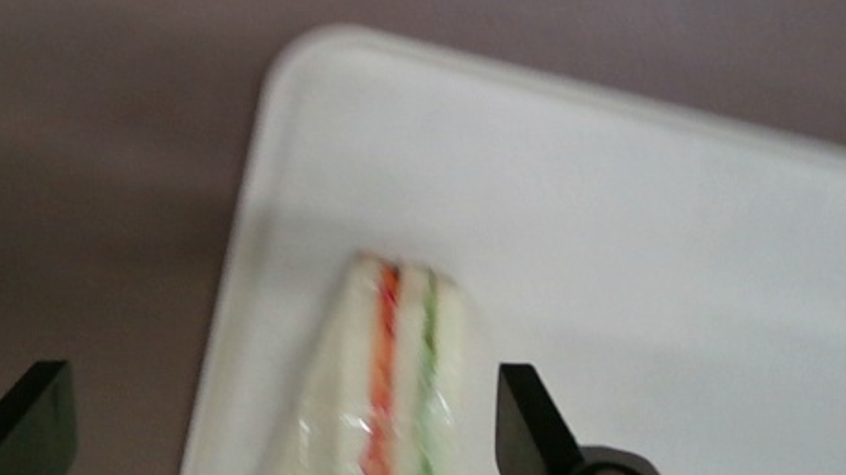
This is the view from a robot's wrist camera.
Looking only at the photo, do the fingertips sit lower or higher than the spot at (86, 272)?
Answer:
lower
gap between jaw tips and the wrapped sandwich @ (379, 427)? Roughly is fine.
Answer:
0.17 m
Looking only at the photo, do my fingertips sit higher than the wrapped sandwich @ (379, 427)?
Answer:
yes
